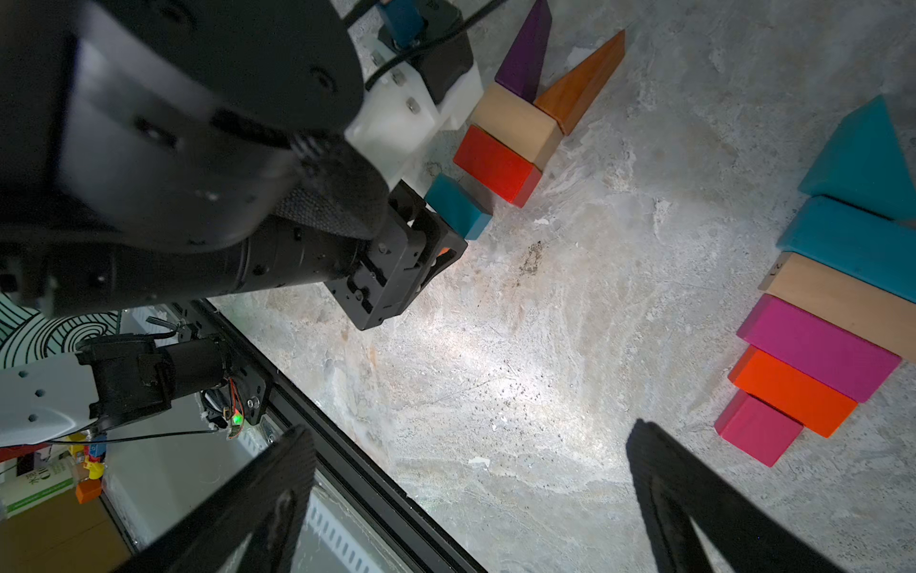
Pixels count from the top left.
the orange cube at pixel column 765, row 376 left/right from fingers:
0.174 m right.
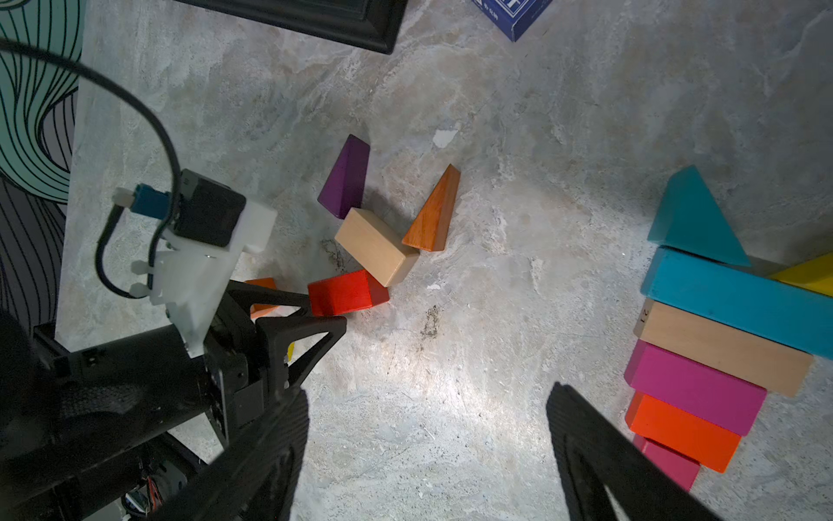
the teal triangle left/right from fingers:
0.148 m right.
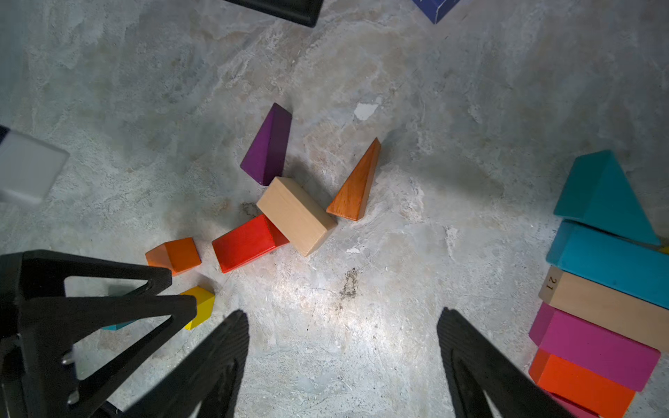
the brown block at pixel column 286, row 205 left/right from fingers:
0.043 m left.
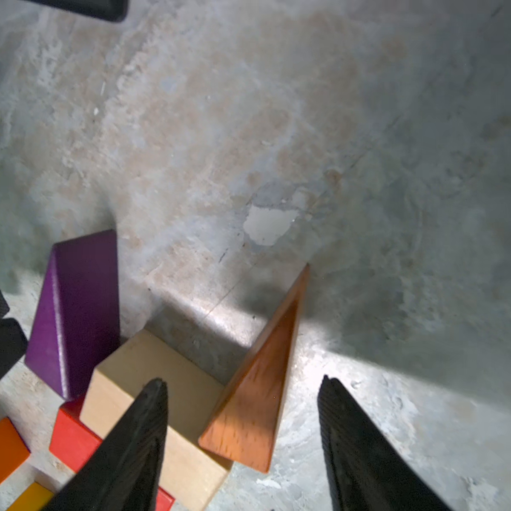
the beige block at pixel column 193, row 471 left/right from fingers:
0.016 m left.
